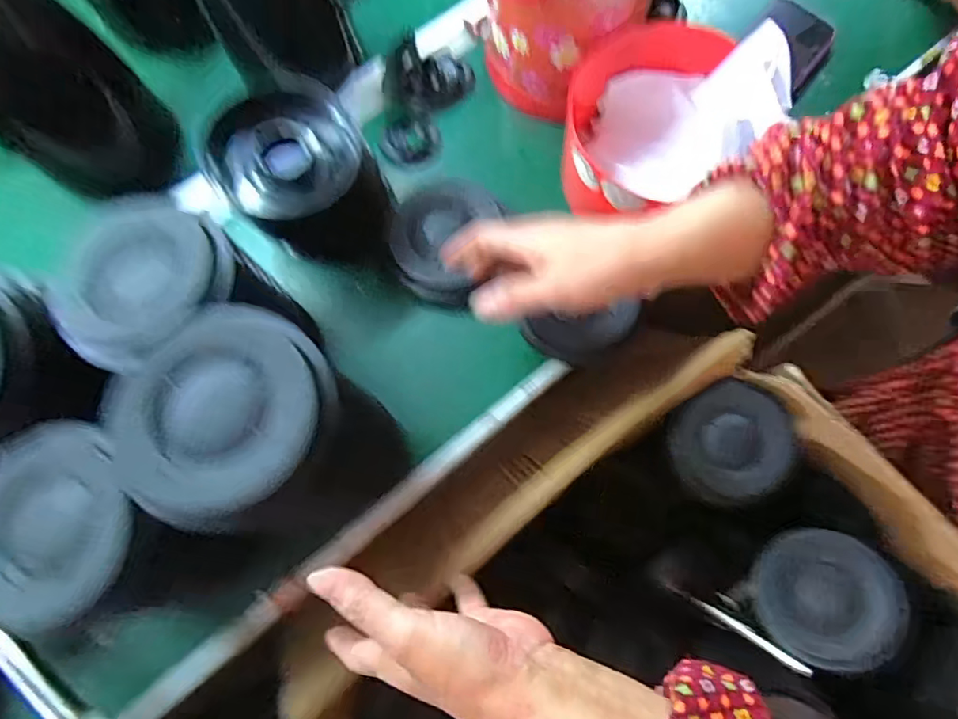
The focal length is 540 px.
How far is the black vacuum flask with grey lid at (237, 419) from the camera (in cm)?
38.9
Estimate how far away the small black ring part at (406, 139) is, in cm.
55.1
